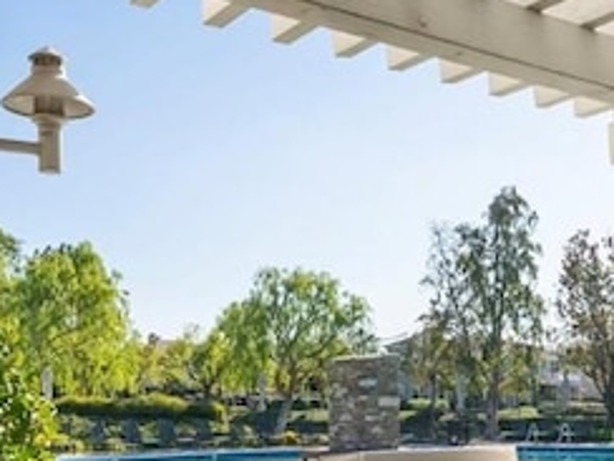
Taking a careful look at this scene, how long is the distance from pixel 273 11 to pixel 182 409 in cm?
2202

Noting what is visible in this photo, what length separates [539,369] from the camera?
27322mm

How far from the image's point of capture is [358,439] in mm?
8976

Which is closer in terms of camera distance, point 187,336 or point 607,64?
point 607,64

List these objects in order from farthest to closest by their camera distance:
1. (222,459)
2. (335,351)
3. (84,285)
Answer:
(335,351), (84,285), (222,459)

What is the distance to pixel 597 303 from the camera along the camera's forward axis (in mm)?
25983

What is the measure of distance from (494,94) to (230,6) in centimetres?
142

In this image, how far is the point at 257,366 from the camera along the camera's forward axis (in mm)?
28346

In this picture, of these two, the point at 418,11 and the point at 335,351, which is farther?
the point at 335,351

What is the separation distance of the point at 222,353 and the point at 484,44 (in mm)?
26008

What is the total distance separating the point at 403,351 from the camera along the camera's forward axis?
29.1 meters

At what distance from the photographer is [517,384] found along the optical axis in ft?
87.5

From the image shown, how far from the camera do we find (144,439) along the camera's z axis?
23.2 meters

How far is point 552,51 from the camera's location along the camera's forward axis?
12.3 ft

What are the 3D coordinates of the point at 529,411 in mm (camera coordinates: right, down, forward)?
(6185, 5048, 26656)

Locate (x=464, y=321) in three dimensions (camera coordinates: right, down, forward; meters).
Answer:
(4.39, 2.53, 27.18)

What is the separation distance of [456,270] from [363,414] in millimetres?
18759

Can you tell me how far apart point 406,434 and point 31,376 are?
24.5 metres

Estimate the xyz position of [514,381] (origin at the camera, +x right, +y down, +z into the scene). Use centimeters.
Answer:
(573, 417, 2658)

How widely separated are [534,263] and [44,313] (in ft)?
41.6

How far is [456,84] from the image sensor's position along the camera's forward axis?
445 cm

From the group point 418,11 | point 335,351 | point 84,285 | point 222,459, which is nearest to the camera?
point 418,11

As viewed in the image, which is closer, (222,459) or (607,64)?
(607,64)
